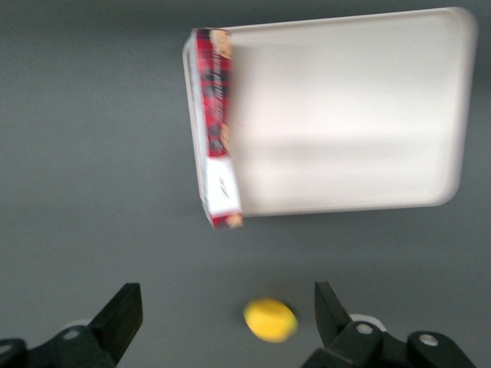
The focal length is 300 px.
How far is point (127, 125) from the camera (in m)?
0.438
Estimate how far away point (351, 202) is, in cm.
45.2
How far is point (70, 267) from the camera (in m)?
0.510
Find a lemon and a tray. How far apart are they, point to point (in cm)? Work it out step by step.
Lemon: at (270, 320), depth ≈ 48.9 cm
Tray: at (345, 115), depth ≈ 41.9 cm
Difference across the image ≈ 33.6 cm
Depth difference = 48.9 − 41.9 = 7.0 cm
Total distance = √(difference across the image² + depth difference²) = √(33.6² + 7.0²) = 34.3 cm
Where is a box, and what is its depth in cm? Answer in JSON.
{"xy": [217, 126], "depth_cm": 36.3}
